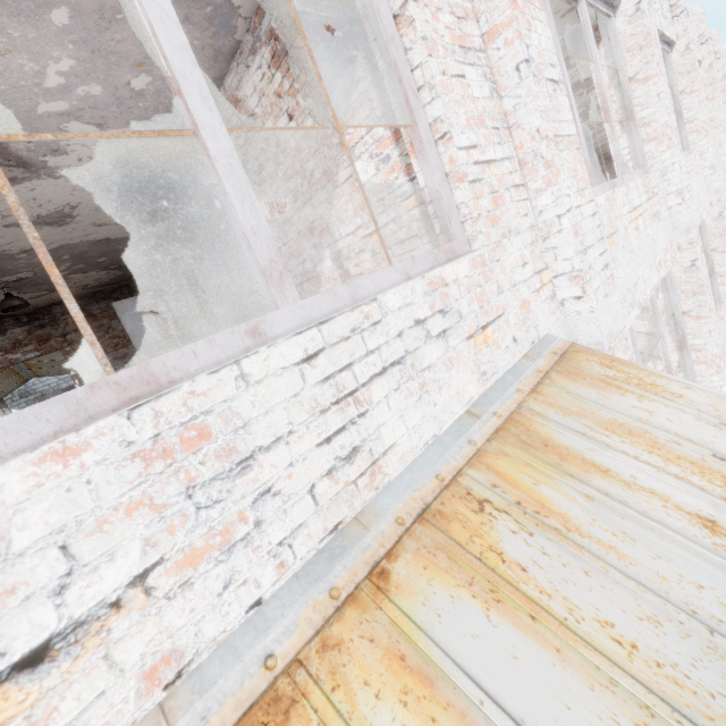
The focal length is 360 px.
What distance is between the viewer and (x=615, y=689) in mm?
932

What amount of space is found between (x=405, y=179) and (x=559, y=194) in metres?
1.07

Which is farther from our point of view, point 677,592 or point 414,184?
point 414,184

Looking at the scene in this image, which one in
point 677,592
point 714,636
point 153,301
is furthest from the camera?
point 153,301

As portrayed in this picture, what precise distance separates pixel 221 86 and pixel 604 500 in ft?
15.6

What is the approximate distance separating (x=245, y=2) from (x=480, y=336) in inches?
131

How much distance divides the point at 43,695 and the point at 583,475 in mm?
1756

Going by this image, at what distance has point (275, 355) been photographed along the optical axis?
3.93ft

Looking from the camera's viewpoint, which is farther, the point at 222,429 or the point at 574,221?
the point at 574,221

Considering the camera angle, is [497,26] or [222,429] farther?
[497,26]

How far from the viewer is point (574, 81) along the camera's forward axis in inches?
326

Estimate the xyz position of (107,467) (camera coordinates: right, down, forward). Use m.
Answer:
(-0.63, 0.26, 0.89)

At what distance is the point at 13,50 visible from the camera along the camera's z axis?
8.39 ft

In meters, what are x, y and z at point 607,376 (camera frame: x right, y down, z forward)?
(1.38, 0.07, 2.05)

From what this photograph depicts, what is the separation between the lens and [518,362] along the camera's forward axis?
2.16 m

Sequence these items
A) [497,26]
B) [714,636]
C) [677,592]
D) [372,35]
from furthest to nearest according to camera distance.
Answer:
[497,26] → [372,35] → [677,592] → [714,636]

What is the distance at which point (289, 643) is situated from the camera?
101cm

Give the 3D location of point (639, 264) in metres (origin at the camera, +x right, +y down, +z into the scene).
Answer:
(3.09, -1.10, 4.05)

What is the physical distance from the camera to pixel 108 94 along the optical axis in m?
3.28

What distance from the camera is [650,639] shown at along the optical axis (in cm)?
102

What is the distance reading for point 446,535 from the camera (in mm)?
1270

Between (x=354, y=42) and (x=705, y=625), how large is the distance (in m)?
3.54

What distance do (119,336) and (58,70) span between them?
8046mm
